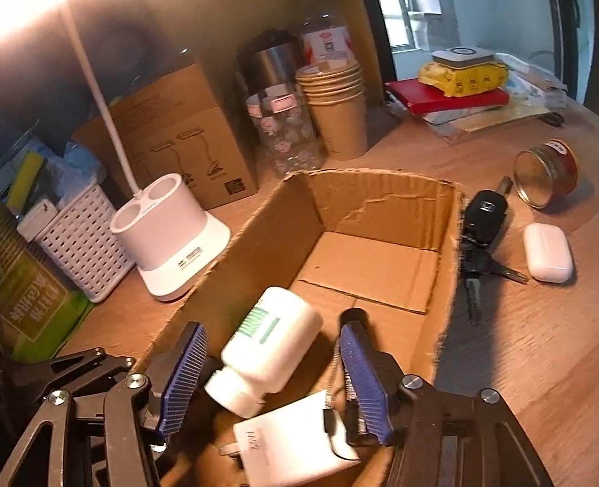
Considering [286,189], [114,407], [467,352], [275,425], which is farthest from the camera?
[286,189]

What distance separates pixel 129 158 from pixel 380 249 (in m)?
0.28

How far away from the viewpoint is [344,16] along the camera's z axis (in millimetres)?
283

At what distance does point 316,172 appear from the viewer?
0.692 ft

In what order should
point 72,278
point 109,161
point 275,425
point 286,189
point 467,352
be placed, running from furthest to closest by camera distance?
point 109,161 → point 72,278 → point 286,189 → point 467,352 → point 275,425

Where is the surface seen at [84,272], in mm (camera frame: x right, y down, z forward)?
(-235, 31, 244)

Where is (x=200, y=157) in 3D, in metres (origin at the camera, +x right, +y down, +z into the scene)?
(-0.108, -0.096, 0.288)

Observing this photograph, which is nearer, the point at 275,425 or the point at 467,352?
the point at 275,425

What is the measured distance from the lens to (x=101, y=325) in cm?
24.7

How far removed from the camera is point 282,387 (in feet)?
0.50

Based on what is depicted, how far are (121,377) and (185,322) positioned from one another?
55 mm

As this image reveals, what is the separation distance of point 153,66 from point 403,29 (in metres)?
2.19

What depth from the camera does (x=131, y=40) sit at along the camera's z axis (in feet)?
0.79

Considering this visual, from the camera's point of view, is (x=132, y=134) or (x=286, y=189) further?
(x=132, y=134)

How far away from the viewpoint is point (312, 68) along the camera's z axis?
291mm

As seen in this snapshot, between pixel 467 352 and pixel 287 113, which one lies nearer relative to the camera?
pixel 467 352

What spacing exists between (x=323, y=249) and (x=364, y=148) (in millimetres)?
165

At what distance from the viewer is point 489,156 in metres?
0.27

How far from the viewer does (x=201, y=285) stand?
0.16 m

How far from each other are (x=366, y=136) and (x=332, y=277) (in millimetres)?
202

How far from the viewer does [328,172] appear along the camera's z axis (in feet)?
0.67

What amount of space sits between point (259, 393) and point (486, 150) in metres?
0.35

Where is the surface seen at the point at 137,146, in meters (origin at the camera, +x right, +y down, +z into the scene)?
(-0.175, -0.109, 0.260)
